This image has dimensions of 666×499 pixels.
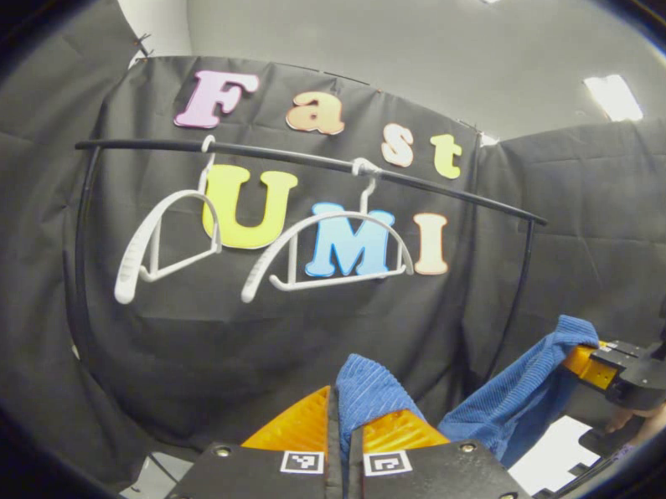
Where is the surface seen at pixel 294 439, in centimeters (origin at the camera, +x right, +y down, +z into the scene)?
(-1.6, 8.4, 7.8)

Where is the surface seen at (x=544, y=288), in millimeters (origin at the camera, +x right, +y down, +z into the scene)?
(872, 186, 847)

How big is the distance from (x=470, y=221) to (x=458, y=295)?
1.413 feet

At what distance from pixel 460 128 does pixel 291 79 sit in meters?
0.924

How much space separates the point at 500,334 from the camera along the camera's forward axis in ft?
3.066

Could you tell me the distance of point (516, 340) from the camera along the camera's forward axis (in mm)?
856

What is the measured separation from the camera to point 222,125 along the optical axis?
85.0 centimetres

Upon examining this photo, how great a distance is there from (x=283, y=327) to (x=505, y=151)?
1.314m

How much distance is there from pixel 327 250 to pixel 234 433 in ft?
3.078

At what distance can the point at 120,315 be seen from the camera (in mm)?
653

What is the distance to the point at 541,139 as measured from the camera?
84.9 cm

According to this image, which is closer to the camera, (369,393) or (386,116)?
(369,393)

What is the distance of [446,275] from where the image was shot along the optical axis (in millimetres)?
1181

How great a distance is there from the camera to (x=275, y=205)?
3.074 ft

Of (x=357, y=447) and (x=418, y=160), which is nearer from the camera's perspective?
(x=357, y=447)

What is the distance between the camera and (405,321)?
1.098 metres

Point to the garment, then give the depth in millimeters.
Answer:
(369,391), 108 millimeters

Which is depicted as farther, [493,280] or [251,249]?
[493,280]

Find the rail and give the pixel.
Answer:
[309,162]
